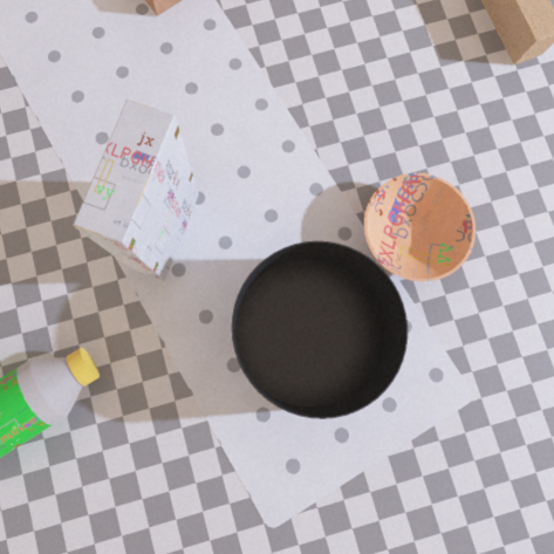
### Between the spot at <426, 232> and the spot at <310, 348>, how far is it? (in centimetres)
16 cm

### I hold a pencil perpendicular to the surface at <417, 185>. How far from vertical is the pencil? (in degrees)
48 deg

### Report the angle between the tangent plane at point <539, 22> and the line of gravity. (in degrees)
90 deg

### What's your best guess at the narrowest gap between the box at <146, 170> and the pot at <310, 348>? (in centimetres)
7 cm

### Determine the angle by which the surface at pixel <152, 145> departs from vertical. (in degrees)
90 deg

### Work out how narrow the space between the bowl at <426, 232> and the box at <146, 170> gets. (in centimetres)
16 cm

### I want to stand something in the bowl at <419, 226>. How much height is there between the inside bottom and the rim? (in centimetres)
3 cm

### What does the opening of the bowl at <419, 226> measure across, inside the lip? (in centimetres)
9 cm

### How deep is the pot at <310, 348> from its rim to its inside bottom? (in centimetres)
8 cm

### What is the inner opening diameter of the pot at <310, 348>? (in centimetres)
13 cm

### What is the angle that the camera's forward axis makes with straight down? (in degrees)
8 deg

